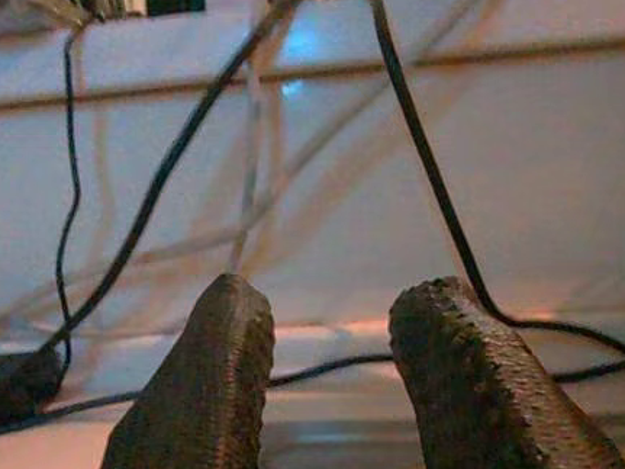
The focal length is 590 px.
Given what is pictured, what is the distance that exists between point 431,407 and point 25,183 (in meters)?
0.363

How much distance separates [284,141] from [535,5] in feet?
0.511

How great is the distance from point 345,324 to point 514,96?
0.177 m

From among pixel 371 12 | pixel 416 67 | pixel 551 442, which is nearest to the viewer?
pixel 551 442

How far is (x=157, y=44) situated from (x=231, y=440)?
324 mm

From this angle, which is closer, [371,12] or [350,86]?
[371,12]

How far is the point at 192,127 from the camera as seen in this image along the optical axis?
0.306 meters

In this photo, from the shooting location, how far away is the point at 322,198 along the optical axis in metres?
0.373

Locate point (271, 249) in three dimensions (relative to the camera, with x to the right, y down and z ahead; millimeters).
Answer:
(-27, 10, 386)

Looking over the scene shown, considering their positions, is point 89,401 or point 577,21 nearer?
point 577,21

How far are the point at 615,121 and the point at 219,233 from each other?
0.246 meters

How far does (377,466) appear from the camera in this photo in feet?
1.014

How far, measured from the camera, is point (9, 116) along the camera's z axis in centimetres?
37.2

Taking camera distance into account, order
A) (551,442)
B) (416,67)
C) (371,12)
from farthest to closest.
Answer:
(416,67)
(371,12)
(551,442)

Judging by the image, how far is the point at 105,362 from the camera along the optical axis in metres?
0.403

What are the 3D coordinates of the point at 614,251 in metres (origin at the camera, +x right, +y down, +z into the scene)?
(0.185, 0.011, 0.367)

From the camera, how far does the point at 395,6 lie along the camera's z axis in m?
0.328

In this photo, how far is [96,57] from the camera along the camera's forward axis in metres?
0.353

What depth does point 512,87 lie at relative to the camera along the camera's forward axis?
1.143 ft

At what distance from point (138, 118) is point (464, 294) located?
30.9cm

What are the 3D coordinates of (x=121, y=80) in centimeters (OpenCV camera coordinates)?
(-11.5, -9.2, 35.4)

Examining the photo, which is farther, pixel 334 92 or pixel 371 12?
pixel 334 92

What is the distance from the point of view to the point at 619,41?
0.331 metres
